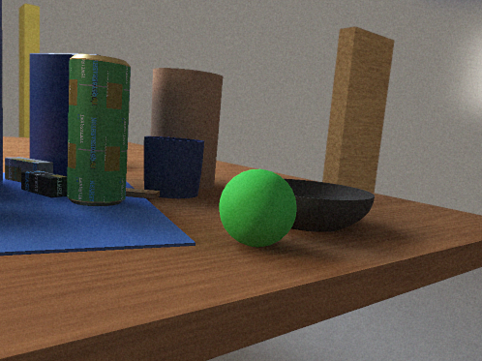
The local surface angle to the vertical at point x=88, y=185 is 0°.
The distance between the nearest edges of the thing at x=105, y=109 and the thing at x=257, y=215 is 127 millimeters.
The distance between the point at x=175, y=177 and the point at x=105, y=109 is 118 millimeters.
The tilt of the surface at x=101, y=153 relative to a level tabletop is 90°.
